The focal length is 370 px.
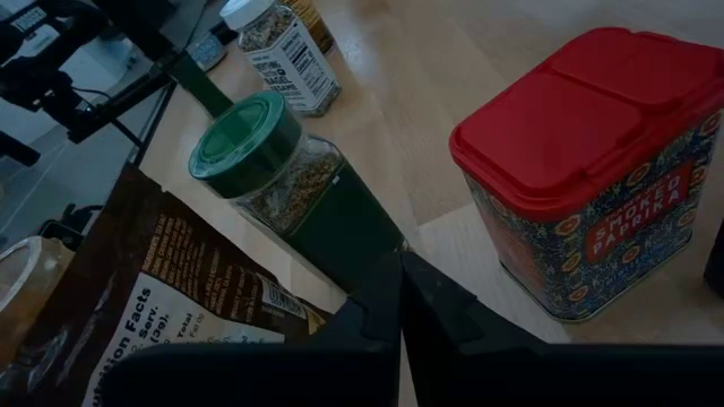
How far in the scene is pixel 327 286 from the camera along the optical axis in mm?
213

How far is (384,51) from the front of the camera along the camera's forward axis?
35.2 centimetres

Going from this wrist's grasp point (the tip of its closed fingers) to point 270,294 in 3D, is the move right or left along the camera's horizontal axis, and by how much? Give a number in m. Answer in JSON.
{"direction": "left", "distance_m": 0.050}

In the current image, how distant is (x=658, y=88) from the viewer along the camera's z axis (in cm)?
9.2

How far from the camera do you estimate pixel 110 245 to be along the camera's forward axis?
0.102 metres

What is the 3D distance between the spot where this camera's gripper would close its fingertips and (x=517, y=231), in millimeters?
37

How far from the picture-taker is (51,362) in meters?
0.083

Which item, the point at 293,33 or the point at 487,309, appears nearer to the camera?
the point at 487,309

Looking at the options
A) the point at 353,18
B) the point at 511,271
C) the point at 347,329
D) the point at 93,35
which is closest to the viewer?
the point at 347,329

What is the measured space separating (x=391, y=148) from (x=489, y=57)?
101mm

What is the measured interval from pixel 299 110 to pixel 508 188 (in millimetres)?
270

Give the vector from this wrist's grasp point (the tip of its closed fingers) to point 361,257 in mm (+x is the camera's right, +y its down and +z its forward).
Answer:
(-12, 6, 63)

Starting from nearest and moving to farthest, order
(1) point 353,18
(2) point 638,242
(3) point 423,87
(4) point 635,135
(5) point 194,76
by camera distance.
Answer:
(4) point 635,135, (2) point 638,242, (3) point 423,87, (5) point 194,76, (1) point 353,18

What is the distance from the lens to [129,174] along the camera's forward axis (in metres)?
0.115

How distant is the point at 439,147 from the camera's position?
0.780 feet

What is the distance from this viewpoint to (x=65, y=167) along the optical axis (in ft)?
2.268

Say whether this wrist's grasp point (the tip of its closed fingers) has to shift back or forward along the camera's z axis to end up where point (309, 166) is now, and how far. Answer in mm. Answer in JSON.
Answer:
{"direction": "forward", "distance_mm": 30}

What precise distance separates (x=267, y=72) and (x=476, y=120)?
0.793 ft

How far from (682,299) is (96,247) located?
19.2 centimetres

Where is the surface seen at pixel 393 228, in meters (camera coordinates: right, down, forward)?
(0.014, 0.013, 0.189)

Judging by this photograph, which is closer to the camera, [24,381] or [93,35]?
[24,381]

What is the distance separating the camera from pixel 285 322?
15.0cm

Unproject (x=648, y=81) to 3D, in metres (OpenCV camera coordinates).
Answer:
(0.074, -0.032, 0.095)

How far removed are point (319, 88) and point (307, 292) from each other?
0.186 metres

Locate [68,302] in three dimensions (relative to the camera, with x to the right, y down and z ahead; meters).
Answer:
(-0.073, 0.024, 0.089)

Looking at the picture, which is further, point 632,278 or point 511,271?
point 511,271

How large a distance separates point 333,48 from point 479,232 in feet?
1.014
